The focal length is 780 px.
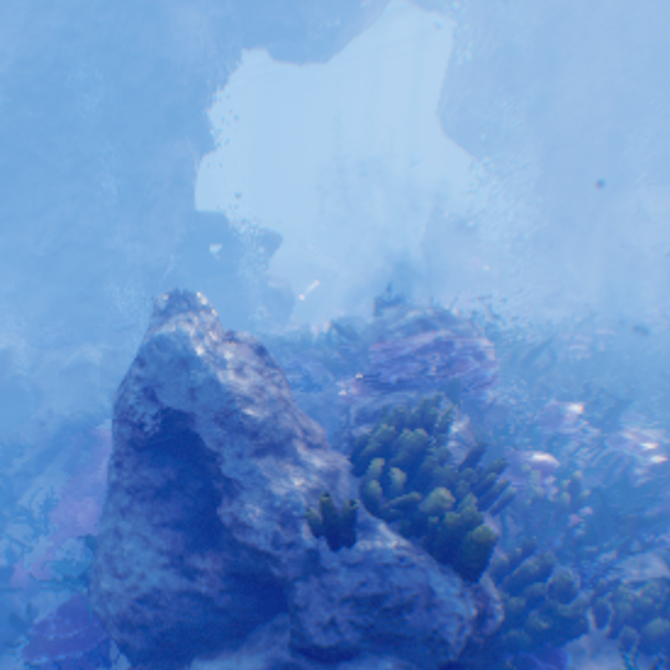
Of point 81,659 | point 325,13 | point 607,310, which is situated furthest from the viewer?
point 325,13

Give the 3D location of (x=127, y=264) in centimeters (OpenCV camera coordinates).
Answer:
(-640, -209, 2337)

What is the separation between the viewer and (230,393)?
25.6 ft

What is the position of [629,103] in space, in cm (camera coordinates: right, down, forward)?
(863, -687, 2793)

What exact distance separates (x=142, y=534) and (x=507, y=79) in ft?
80.2

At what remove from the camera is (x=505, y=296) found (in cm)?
2825

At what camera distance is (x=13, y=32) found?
21.5m

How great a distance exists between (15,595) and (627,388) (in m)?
11.9

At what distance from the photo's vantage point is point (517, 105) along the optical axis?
96.0 ft

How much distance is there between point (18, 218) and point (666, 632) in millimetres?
20472

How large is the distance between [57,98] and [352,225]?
28.8 metres

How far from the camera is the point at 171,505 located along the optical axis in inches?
313

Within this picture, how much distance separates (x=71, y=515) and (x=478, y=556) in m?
10.3

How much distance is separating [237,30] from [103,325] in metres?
9.51

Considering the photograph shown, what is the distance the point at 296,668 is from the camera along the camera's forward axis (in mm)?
6519

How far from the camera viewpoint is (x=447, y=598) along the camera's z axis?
6572 mm

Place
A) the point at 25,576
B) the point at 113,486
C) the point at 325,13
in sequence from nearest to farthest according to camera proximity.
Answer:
the point at 113,486
the point at 25,576
the point at 325,13

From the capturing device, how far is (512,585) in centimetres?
861

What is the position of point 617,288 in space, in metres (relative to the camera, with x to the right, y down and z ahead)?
(7.90, -1.10, 25.63)

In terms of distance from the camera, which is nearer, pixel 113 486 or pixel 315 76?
pixel 113 486

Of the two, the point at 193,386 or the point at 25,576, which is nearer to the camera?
the point at 193,386

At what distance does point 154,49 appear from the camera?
23035 millimetres

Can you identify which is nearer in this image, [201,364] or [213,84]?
[201,364]
